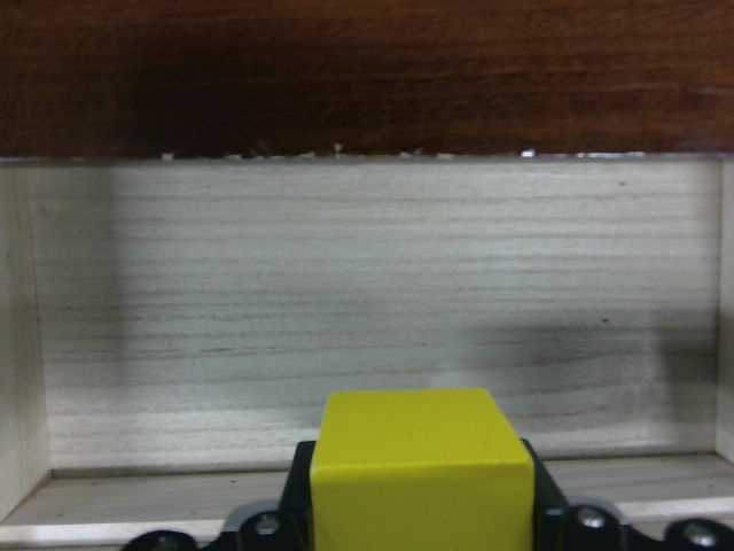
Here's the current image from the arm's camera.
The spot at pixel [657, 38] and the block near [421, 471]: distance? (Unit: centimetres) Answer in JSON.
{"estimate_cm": 11.5}

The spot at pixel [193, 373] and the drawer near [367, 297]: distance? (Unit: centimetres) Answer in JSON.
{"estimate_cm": 6.2}

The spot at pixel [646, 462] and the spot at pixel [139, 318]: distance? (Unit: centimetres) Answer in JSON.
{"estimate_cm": 17.3}

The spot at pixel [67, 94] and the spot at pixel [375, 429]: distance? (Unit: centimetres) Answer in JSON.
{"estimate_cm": 10.9}

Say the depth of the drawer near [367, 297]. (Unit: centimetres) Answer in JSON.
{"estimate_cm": 16.9}

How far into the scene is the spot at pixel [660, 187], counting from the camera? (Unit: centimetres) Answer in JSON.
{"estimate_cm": 16.7}

